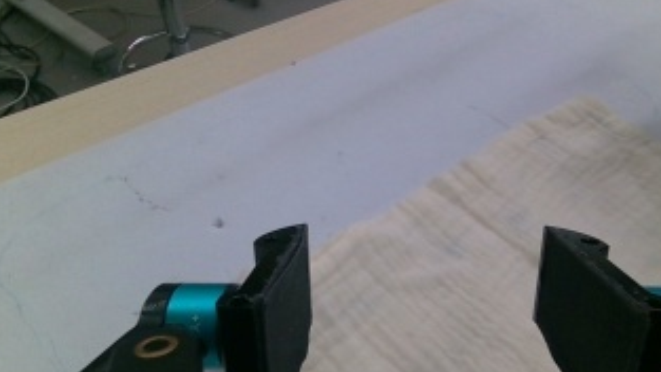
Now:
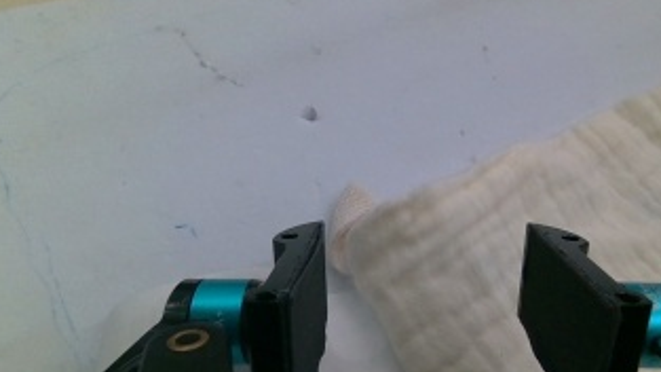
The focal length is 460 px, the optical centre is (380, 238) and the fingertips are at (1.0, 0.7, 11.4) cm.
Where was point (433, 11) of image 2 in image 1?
[303, 131]
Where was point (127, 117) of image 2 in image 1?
[93, 245]
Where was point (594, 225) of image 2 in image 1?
[412, 268]
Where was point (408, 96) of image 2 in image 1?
[283, 198]
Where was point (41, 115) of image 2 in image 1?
[35, 254]
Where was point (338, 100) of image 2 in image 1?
[237, 209]
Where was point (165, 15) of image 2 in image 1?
[112, 168]
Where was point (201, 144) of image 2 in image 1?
[145, 256]
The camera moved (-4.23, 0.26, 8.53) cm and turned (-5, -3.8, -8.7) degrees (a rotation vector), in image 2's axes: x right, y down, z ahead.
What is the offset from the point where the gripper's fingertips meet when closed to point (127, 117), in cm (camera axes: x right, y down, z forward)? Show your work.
Same point in image 1: (93, 245)
Lens distortion: small
Corrected for the turn = (93, 245) rotated by (5, 3.8, 8.7) degrees = (137, 165)
Shift in y = 165 − 117 = 48 px
Pixels from centre = 165 − 238 = -73 px
Depth = (focal length × move down − pixels from centre × move ahead) / shift = (460 × 0.26 − (-73) × 8.53) / 48 = (119.6 − (-622.69)) / 48 = 742.29 / 48 = 15.5 cm
Right of the camera = (x − centre x) × depth / focal length = (127 − 380) × 15.5 / 460 = -8.5 cm
Down from the camera = (y − centre y) × depth / focal length = (117 − 238) × 15.5 / 460 = -4.1 cm
Offset = (right, down, depth) − fingertips = (-8.5, -4.1, 15.5) − (1.0, 0.7, 11.4) = (-9.5, -4.8, 4.1) cm
Between the fingers? no
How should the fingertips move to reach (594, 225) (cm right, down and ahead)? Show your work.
Same point in image 1: (412, 268)
Lens distortion: small
Corrected for the turn = (412, 268) rotated by (5, 3.8, 8.7) degrees = (441, 235)
Shift in x = 441 − 594 = -153 px
Pixels from centre = 441 − 380 = 61 px
Depth = (focal length × move right − pixels from centre × move ahead) / shift = (460 × (-4.23) − 61 × 8.53) / (-153) = (-1945.8 − 520.33) / (-153) = -2466.13 / (-153) = 16.1 cm
Right of the camera = (x − centre x) × depth / focal length = (594 − 380) × 16.1 / 460 = 7.5 cm
Down from the camera = (y − centre y) × depth / focal length = (225 − 238) × 16.1 / 460 = -0.5 cm
Offset = (right, down, depth) − fingertips = (7.5, -0.5, 16.1) − (1.0, 0.7, 11.4) = (6.5, -1.2, 4.7) cm
Between the fingers? no
